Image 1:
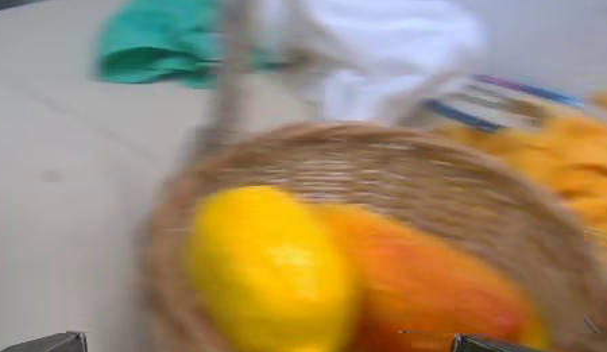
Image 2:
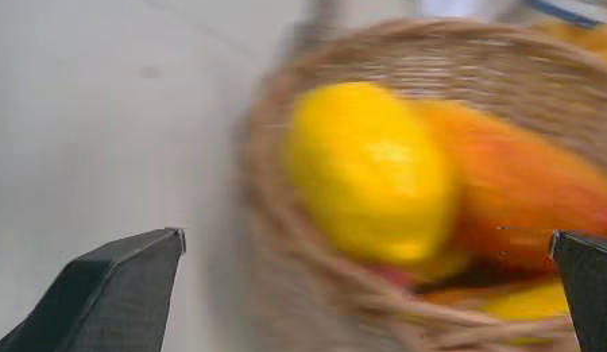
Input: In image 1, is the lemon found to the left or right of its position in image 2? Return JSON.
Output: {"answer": "left"}
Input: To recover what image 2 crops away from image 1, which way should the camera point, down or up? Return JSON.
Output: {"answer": "up"}
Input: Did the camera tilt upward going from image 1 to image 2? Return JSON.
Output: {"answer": "no"}
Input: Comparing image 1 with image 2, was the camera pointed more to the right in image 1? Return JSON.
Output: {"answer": "yes"}
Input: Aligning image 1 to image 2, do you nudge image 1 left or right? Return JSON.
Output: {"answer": "right"}
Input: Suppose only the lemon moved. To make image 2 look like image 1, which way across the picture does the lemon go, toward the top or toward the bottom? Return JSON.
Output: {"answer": "toward the bottom"}
